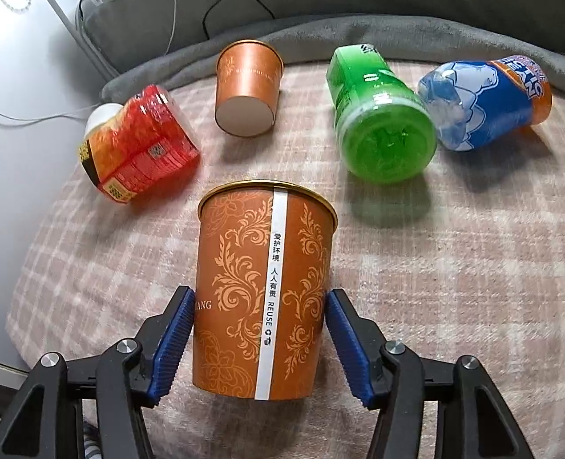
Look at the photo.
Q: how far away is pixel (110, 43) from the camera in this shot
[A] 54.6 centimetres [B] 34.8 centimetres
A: B
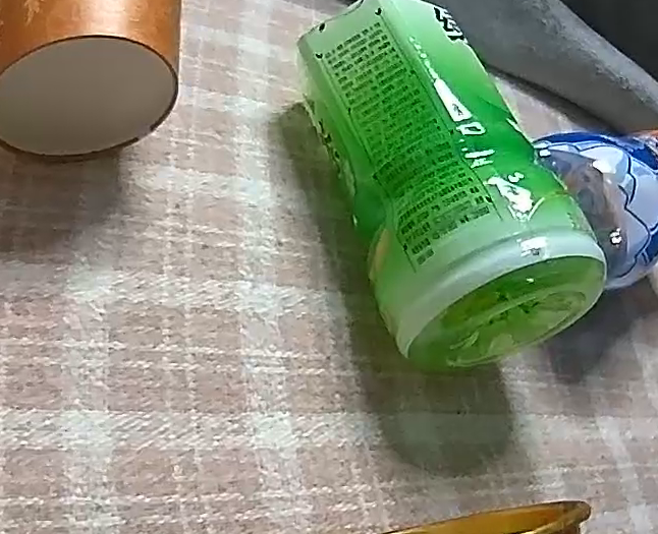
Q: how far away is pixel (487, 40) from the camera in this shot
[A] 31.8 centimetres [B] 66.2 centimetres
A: A
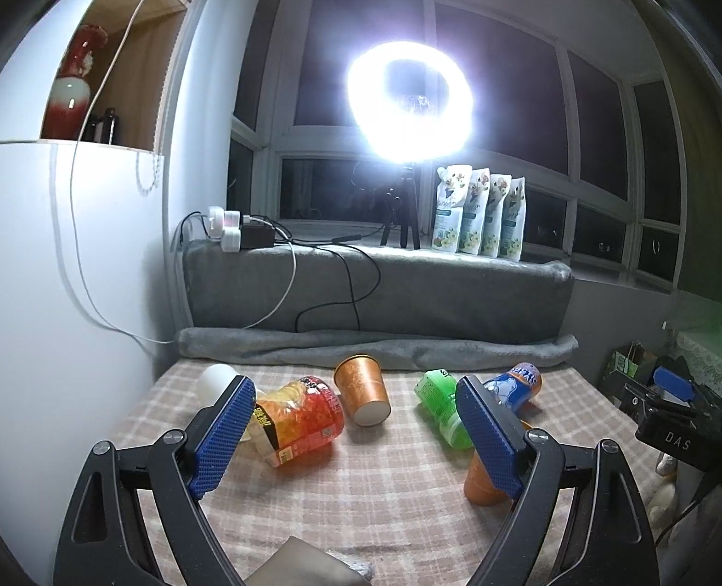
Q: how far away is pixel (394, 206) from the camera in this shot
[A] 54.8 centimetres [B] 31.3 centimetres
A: A
